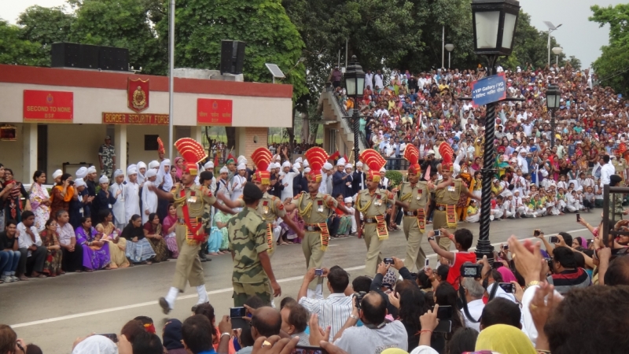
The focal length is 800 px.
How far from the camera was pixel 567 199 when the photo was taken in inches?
1057

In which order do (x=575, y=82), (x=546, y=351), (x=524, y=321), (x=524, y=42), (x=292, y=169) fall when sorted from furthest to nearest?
(x=524, y=42) → (x=575, y=82) → (x=292, y=169) → (x=524, y=321) → (x=546, y=351)

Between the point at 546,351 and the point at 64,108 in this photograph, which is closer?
the point at 546,351

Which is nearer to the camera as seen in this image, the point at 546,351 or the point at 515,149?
the point at 546,351

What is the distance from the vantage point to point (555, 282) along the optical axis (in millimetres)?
6891

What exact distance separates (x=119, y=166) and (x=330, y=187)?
325 inches

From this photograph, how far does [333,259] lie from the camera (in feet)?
54.1

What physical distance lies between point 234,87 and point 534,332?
81.6ft

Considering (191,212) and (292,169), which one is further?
(292,169)

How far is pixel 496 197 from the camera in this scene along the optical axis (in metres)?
24.2

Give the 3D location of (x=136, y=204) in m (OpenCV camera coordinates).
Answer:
(-3.67, 0.58, 16.52)

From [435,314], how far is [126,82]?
848 inches

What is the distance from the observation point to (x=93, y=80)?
81.3 ft

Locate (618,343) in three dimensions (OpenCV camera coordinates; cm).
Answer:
(100, 55, 263)

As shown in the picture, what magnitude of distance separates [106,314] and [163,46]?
90.3ft

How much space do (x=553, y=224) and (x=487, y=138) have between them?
14887 millimetres

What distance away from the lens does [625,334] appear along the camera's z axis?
2637mm

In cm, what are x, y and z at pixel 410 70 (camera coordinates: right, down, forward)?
(530, -586, 4403)

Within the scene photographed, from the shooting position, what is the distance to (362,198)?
43.7 feet

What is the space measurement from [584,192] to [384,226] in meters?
16.6

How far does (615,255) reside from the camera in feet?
22.1

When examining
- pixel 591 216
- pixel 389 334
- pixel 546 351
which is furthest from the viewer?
pixel 591 216

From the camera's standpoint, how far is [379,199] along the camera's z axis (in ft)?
43.5
